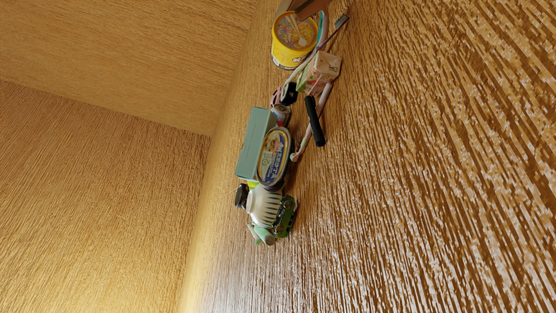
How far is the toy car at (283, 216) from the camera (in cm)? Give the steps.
Edge pixels: (290, 195), (276, 238)
True span: about 9.2 cm
Span in pixels = sqrt((290 - 276)^2 + (238 - 195)^2) = 45 px
Focal length: about 400 px
Distance from the camera = focal length * true span / span in pixels = 400 * 9.2 / 45 = 81.8 cm
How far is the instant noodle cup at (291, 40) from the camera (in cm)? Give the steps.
Edge pixels: (293, 11), (293, 69)
True span: about 15.3 cm
Span in pixels = 69 - 11 = 58 px
Distance from the camera = focal length * true span / span in pixels = 400 * 15.3 / 58 = 105.5 cm
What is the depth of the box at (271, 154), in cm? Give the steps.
Edge pixels: (280, 125), (267, 191)
True span: about 17.9 cm
Span in pixels = sqrt((280 - 267)^2 + (191 - 125)^2) = 67 px
Distance from the camera = focal length * true span / span in pixels = 400 * 17.9 / 67 = 106.9 cm
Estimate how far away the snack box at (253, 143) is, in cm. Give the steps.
Edge pixels: (265, 108), (246, 180)
True span: about 17.8 cm
Span in pixels = sqrt((265 - 246)^2 + (180 - 108)^2) = 74 px
Distance from the camera = focal length * true span / span in pixels = 400 * 17.8 / 74 = 96.2 cm
